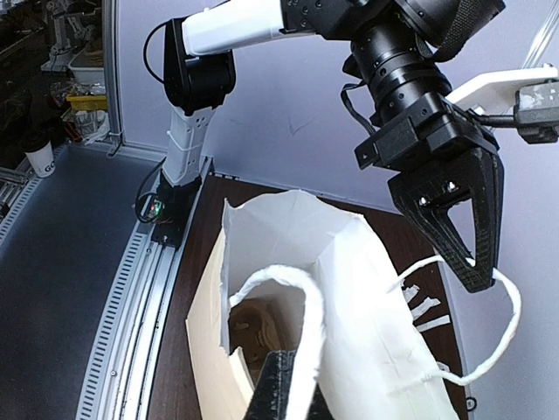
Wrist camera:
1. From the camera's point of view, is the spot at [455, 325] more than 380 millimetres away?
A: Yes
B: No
A
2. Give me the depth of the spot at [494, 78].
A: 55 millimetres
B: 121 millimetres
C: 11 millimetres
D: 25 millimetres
B
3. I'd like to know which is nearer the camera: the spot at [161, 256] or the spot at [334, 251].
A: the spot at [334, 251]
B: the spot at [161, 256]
A
